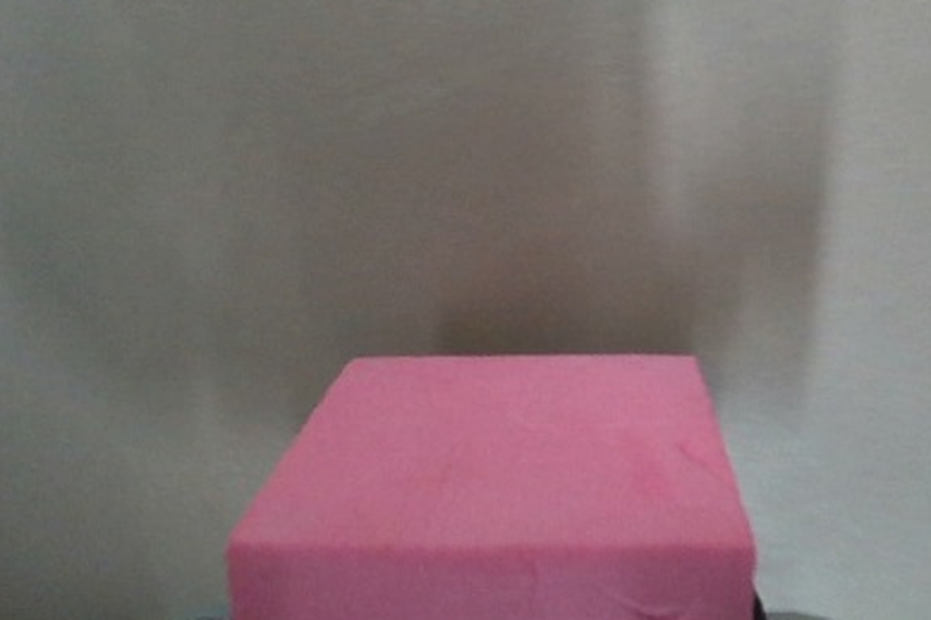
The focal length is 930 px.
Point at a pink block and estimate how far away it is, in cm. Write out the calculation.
Position in the image: (489, 566)
Opposite edges: (230, 581), (752, 581)
Size in the image = 752 - 230 = 522 px
Actual size ~ 5.9 cm
Distance = focal length * actual size / size in the image = 930 * 5.9 / 522 = 10.5 cm
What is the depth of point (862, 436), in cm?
17.3
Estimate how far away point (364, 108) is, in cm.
15.7
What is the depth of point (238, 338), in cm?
16.6
